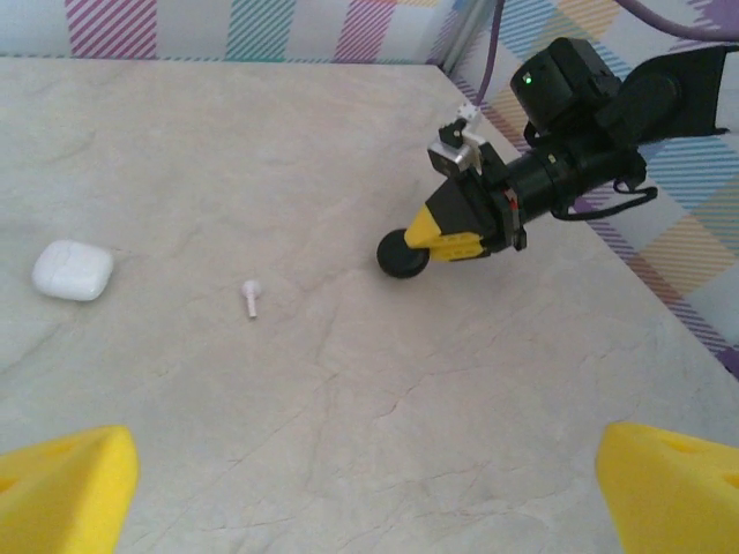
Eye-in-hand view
The real-world distance between point (234, 182) and point (156, 113) is approximately 11.7 centimeters.
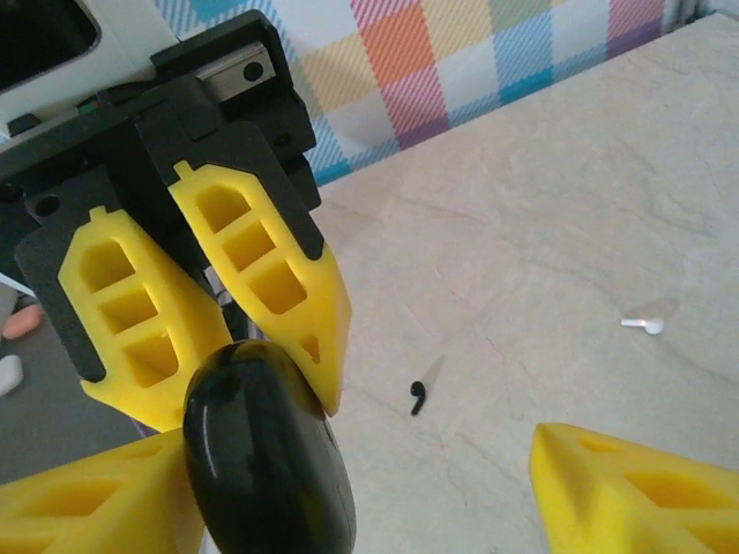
The real-world distance between point (561, 518) and point (271, 453) is approximately 5.3 centimeters.
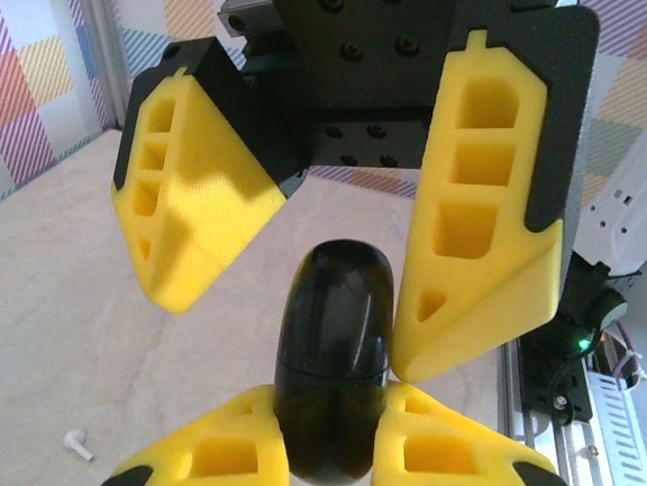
The real-world distance between point (163, 388) and point (226, 75) is approximately 38.6 centimeters.
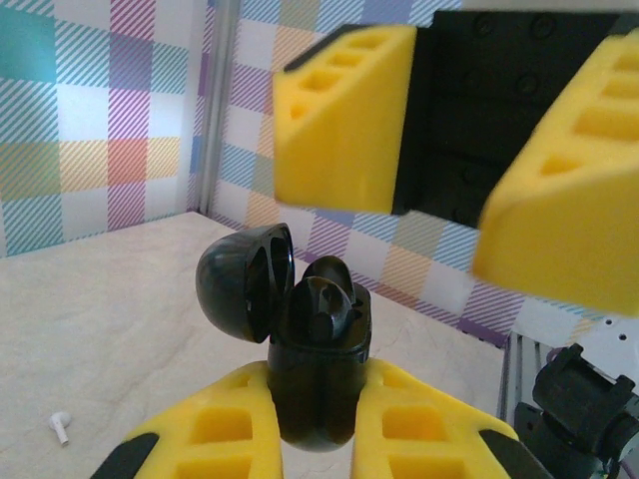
The real-world distance between point (275, 377) and point (505, 336) is approximately 76.6 centimeters.
